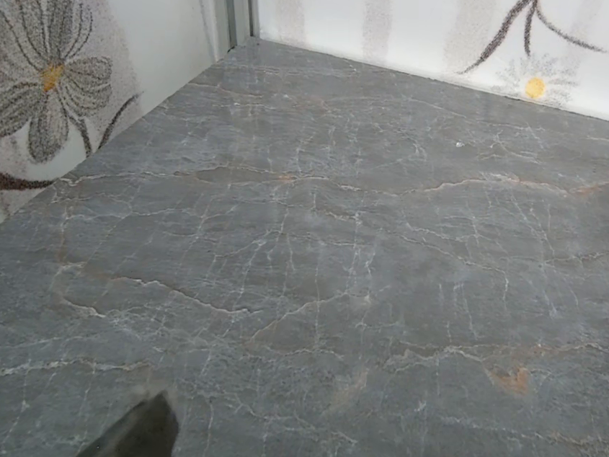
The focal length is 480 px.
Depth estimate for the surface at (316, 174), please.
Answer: 12.7 inches
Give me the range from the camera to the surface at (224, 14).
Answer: 18.4 inches
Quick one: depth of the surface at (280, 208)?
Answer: 11.8 inches
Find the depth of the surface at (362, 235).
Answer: 11.2 inches
